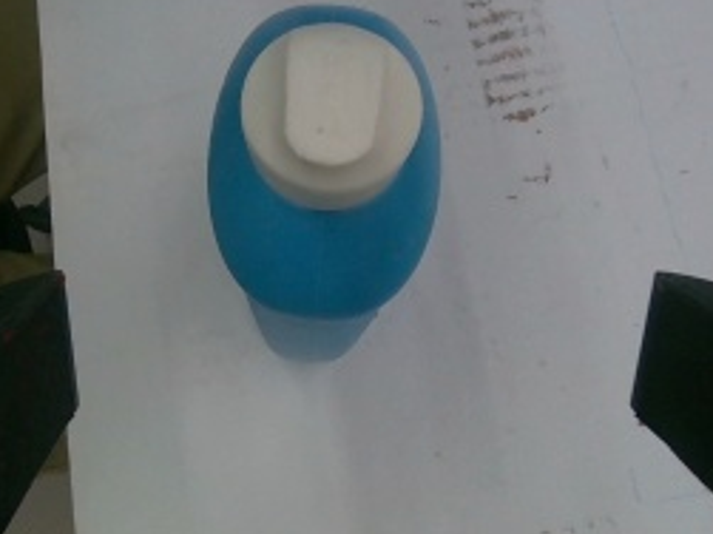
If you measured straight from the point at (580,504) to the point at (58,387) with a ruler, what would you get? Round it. 26 centimeters
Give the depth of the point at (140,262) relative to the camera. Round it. 29 centimeters
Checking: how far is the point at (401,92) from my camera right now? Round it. 11 centimeters
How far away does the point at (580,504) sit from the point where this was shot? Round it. 29 centimeters
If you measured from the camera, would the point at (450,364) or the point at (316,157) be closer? The point at (316,157)
